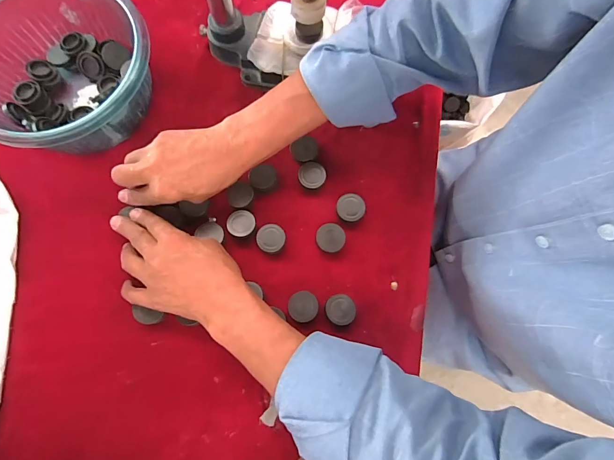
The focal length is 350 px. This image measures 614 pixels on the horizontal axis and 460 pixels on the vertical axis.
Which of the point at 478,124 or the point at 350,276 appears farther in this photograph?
the point at 478,124

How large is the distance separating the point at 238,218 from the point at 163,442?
24.8cm

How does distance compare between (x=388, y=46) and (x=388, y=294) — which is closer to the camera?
(x=388, y=46)

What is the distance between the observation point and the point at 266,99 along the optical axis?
35.0 cm

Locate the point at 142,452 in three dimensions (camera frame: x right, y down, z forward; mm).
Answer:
(-171, 231, 358)

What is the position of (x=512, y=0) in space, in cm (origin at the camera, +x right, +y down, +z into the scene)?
(14.5, -16.3, 25.0)

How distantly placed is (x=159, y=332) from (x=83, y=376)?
0.293ft

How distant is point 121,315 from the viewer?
389 millimetres

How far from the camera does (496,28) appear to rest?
26.3cm

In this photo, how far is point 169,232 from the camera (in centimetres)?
34.0

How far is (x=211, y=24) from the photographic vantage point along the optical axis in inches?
16.82

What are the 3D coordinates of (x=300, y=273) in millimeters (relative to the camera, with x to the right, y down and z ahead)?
(-8, 49, 393)

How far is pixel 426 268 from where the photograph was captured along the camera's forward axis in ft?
1.331

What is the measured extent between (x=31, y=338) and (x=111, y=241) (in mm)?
130

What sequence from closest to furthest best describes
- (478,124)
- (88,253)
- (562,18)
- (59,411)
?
(562,18), (59,411), (88,253), (478,124)

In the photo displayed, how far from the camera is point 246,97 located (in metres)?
0.446

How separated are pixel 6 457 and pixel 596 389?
51.2cm

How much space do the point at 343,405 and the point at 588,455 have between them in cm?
14.9

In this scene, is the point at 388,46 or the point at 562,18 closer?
the point at 562,18

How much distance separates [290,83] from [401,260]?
228 millimetres

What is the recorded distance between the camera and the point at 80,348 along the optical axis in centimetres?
37.5

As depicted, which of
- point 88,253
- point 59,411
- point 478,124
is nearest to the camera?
point 59,411

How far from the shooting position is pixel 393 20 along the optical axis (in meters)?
0.307
